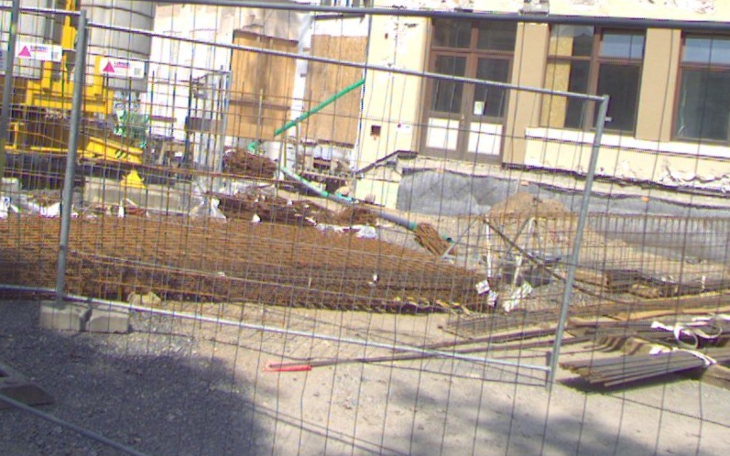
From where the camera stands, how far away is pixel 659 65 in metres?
20.7

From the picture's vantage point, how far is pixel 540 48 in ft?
71.3

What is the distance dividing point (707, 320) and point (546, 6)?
42.2 ft

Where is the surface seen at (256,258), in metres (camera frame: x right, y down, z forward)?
(-0.97, 0.25, 7.92)

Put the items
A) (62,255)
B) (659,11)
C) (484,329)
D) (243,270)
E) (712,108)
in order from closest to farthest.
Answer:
(62,255)
(243,270)
(484,329)
(659,11)
(712,108)

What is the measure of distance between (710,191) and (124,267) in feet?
53.7

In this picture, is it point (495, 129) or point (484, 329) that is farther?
point (495, 129)

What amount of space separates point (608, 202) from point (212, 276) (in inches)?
643

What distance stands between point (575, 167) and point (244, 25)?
16.7 metres

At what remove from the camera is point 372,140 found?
23423 mm

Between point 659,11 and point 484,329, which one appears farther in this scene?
point 659,11

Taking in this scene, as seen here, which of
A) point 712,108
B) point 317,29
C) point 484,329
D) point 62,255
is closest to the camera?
point 62,255

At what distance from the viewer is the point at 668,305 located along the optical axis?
10.3 m

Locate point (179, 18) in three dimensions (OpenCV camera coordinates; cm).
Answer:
(-778, -835, 3644)

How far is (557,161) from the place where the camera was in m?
21.6

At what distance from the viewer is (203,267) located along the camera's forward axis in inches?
294

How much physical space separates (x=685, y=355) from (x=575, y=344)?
1041mm

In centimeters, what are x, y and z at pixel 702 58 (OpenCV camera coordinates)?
(898, -444, 2508)

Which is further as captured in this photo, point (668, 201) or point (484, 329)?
point (668, 201)

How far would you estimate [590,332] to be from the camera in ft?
27.2

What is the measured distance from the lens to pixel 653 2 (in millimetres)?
20650

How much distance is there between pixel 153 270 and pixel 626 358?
4.06 metres

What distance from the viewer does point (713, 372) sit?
7.40 m
